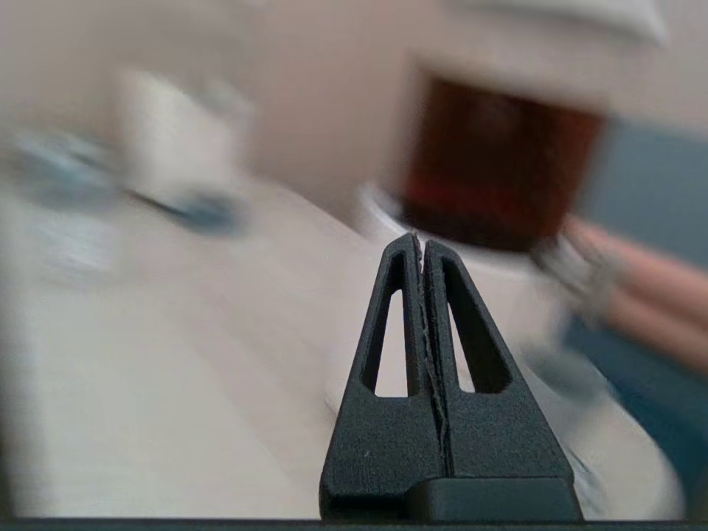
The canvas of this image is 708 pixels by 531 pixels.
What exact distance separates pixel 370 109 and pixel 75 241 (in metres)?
0.91

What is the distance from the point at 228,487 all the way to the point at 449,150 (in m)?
0.37

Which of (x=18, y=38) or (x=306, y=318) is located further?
(x=18, y=38)

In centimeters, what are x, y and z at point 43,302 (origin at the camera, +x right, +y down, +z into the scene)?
(-42.3, 5.1, 66.4)

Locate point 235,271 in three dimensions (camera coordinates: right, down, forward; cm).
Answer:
(-20.7, 1.1, 85.4)

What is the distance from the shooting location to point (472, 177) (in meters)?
0.43

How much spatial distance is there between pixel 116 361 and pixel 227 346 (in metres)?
0.13

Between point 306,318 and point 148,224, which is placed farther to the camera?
point 148,224

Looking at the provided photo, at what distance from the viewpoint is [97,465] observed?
1.450ft

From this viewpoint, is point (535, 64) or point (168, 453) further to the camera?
point (168, 453)

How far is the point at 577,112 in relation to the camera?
39.7 cm

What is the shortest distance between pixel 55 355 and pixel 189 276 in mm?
266

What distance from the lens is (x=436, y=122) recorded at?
1.473ft

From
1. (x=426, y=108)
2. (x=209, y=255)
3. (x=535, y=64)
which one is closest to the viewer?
(x=535, y=64)

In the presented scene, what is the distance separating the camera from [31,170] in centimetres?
105.9

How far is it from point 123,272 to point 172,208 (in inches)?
12.60

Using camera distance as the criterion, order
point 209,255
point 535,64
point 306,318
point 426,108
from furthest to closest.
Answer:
point 209,255
point 306,318
point 426,108
point 535,64

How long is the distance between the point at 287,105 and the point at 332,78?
152 millimetres

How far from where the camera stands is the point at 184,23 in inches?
44.87

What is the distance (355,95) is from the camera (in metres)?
1.39

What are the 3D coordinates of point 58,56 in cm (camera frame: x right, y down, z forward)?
(-63.4, -45.0, 105.1)

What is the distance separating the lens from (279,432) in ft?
1.70

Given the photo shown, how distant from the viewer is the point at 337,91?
136.3 cm
